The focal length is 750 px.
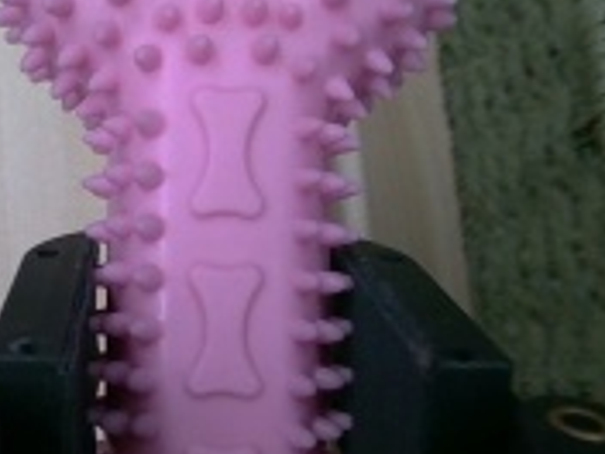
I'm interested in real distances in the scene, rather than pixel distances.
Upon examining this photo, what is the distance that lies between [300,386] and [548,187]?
0.401 ft

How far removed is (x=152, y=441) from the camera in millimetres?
72

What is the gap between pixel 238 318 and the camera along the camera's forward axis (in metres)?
0.073

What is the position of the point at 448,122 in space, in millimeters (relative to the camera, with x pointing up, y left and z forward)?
(30, -40, 229)

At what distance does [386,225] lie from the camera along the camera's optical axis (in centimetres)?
22.2

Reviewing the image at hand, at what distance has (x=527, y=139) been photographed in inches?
7.42

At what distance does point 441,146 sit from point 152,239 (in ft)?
0.549

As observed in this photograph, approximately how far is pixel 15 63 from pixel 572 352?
16.5 cm

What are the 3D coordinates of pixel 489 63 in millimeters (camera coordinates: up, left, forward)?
(41, -46, 204)

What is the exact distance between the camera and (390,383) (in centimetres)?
7.6

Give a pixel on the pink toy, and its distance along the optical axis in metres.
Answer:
(218,290), 0.073 metres

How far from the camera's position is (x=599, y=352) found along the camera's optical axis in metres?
0.166

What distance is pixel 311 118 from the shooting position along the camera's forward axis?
0.253 feet

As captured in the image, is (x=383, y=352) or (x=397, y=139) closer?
(x=383, y=352)

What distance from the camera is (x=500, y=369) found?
7.1 cm

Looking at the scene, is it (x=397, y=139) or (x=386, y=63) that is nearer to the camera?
(x=386, y=63)

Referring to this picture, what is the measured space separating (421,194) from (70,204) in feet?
0.330
